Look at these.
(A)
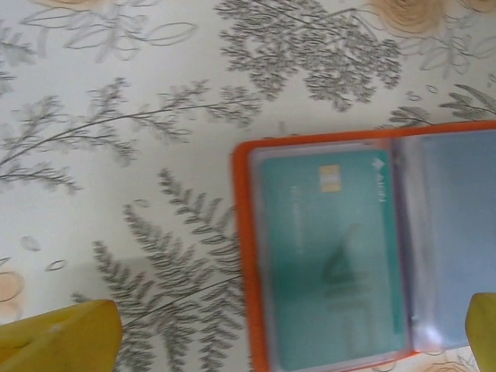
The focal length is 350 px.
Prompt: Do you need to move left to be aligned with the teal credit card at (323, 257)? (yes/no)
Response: no

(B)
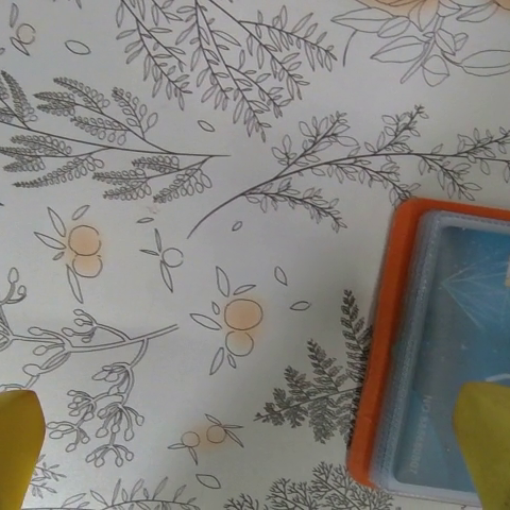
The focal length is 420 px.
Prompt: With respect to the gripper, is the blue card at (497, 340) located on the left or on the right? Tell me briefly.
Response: Right for the blue card at (497, 340).

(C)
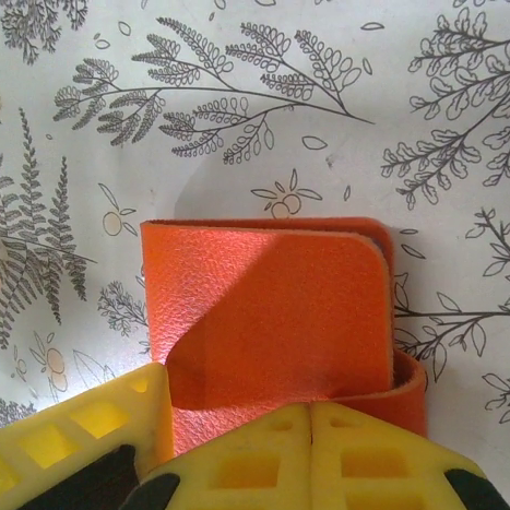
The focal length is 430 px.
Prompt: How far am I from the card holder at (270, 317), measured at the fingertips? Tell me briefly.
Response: 2.5 cm.

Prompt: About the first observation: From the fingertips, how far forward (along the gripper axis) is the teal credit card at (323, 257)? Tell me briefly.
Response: About 4.5 cm.

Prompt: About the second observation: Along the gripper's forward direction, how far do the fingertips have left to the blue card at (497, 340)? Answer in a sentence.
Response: That'd be 3.7 cm.

